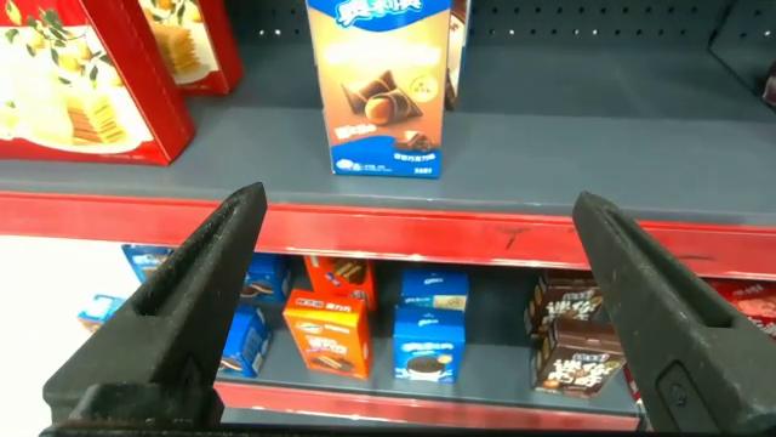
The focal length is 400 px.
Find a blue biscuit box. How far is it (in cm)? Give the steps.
Position in the image: (429, 333)
Edge pixels: (394, 342), (463, 346)
Size in pixels = √((463 - 394)² + (346 - 342)²) = 69 px
Real size ≈ 9.7 cm
Depth = focal length × real size / size in pixels = 400 × 9.7 / 69 = 56.2 cm
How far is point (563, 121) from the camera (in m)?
0.377
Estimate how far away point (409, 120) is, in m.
0.291
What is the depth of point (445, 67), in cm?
25.8
